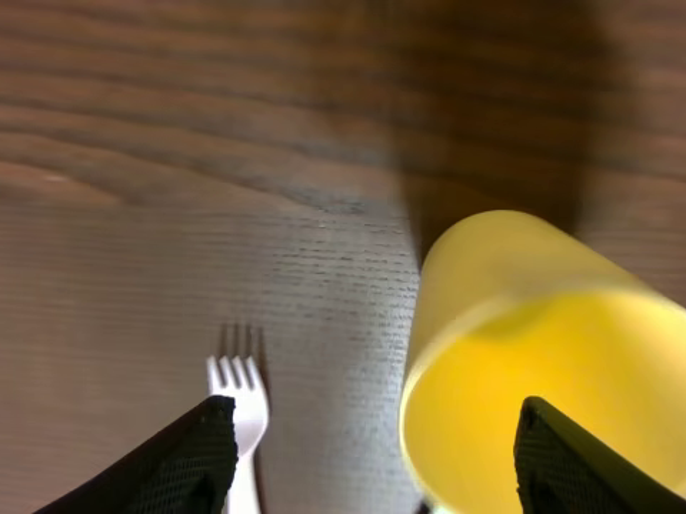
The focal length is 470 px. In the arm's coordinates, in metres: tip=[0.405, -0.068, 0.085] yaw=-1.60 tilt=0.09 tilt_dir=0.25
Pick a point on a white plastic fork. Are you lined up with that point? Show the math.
White plastic fork: pixel (236, 380)
Where the gripper would land: (372, 259)
Offset right in the image ≈ -0.059 m
Offset up in the image ≈ -0.059 m
Image right, in the arm's axes = (cos(yaw), sin(yaw)) = (cos(-1.60), sin(-1.60)) = (-0.029, -1.000)
Image up, in the arm's axes = (-sin(yaw), cos(yaw)) = (1.000, -0.029)
Move = offset right · image right + offset up · image up = -0.059 · (-0.029, -1.000) + (-0.059) · (1.000, -0.029) = (-0.057, 0.061) m
Target = tip + move = (0.405, -0.068) + (-0.057, 0.061) = (0.348, -0.007) m
Length of the move = √((-0.057)² + 0.061²) = 0.083 m
Lined up (within 0.02 m)? 0.083 ≥ 0.02, so no
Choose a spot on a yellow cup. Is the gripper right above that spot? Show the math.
Yellow cup: pixel (540, 323)
Where the gripper would land: (372, 259)
Offset right in the image ≈ 0.061 m
Offset up in the image ≈ -0.016 m
Image right, in the arm's axes = (cos(yaw), sin(yaw)) = (cos(-1.60), sin(-1.60)) = (-0.029, -1.000)
Image up, in the arm's axes = (-sin(yaw), cos(yaw)) = (1.000, -0.029)
Move = offset right · image right + offset up · image up = 0.061 · (-0.029, -1.000) + (-0.016) · (1.000, -0.029) = (-0.018, -0.061) m
Target = tip + move = (0.405, -0.068) + (-0.018, -0.061) = (0.387, -0.129) m
Length of the move = √((-0.018)² + (-0.061)²) = 0.064 m
Lined up (within 0.02 m)? 0.064 ≥ 0.02, so no
